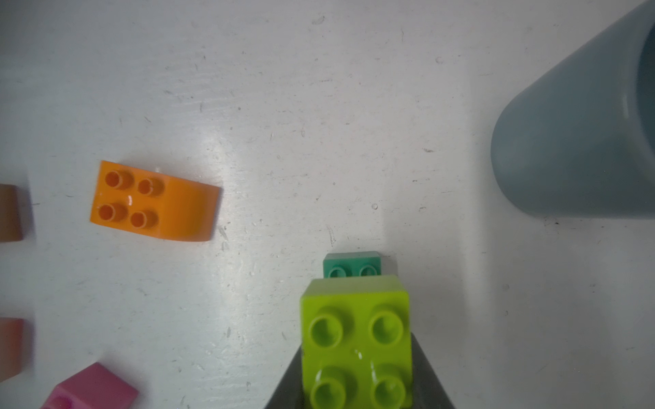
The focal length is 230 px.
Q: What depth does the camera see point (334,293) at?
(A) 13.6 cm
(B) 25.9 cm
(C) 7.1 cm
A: (C) 7.1 cm
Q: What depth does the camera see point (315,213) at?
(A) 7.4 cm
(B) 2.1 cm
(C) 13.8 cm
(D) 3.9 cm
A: (C) 13.8 cm
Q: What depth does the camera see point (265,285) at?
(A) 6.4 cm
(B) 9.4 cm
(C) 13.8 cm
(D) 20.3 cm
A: (C) 13.8 cm
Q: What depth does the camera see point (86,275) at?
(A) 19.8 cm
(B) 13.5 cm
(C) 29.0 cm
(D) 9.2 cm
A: (B) 13.5 cm
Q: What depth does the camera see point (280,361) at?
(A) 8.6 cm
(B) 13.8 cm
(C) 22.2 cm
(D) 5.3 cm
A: (B) 13.8 cm
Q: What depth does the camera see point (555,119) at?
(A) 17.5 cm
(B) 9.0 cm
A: (B) 9.0 cm
